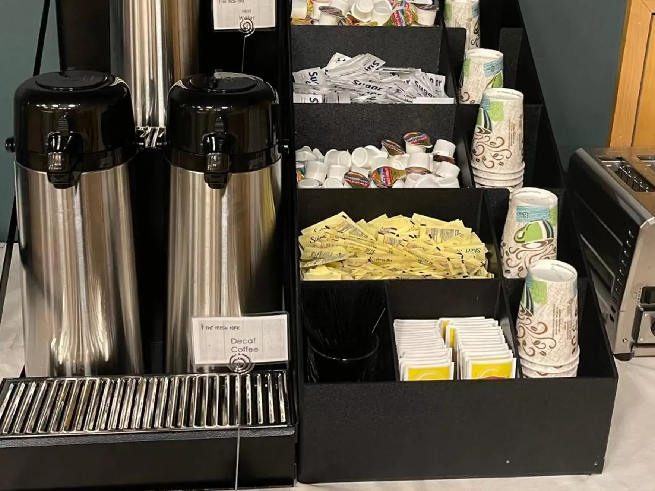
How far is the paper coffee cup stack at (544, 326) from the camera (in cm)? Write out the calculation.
Edge pixels: (545, 259), (548, 377)
Actual span ≈ 15.1 cm
Span in pixels = √((548 - 545)² + (377 - 259)²) = 118 px
Focal length ≈ 810 px
Distance from the camera = focal length · actual span / span in pixels = 810 · 15.1 / 118 = 103.7 cm
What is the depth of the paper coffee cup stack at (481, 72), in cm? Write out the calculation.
Edge pixels: (477, 48), (477, 103)
Actual span ≈ 9.2 cm
Span in pixels = 103 - 48 = 55 px
Distance from the camera = focal length · actual span / span in pixels = 810 · 9.2 / 55 = 135.5 cm
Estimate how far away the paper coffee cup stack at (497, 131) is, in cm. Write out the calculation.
Edge pixels: (497, 88), (497, 187)
Actual span ≈ 15.2 cm
Span in pixels = 187 - 88 = 99 px
Distance from the camera = focal length · actual span / span in pixels = 810 · 15.2 / 99 = 124.4 cm
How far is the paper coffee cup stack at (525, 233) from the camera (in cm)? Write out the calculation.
Edge pixels: (526, 187), (523, 277)
Actual span ≈ 12.7 cm
Span in pixels = √((526 - 523)² + (277 - 187)²) = 90 px
Distance from the camera = focal length · actual span / span in pixels = 810 · 12.7 / 90 = 114.3 cm
